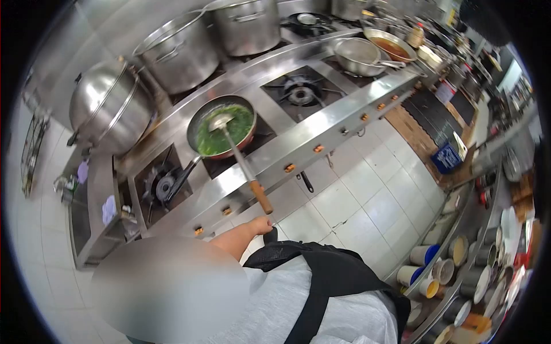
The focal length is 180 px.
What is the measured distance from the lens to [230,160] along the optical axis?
2.158ft

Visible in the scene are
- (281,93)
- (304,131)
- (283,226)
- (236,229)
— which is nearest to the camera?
(236,229)

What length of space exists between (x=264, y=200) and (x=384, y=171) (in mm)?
1298

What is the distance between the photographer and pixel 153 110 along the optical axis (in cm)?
67.5

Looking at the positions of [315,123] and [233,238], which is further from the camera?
[315,123]

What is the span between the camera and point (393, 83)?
73.3cm

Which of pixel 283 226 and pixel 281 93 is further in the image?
pixel 283 226

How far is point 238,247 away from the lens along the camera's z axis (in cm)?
39.6

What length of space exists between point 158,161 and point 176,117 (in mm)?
243

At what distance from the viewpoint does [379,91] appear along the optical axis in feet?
2.346

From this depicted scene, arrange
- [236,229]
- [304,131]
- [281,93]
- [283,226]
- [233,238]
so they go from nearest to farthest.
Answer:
[233,238], [236,229], [304,131], [281,93], [283,226]

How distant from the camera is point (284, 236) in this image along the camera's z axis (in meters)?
1.253

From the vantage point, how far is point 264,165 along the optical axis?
0.653m

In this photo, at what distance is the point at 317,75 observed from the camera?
78.9 centimetres

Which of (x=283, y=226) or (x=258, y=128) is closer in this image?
(x=258, y=128)

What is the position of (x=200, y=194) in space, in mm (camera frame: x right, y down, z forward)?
(-291, 62, 626)

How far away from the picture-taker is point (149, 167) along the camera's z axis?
711 mm

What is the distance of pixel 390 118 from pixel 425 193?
0.828 metres

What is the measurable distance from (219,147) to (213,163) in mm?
82

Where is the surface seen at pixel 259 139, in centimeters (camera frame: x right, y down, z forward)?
(-6.8, -15.2, 66.6)

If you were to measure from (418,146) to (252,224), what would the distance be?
5.731 feet

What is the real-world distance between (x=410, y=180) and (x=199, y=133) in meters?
1.626

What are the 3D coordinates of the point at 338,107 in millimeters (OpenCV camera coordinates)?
(267, -310, 700)
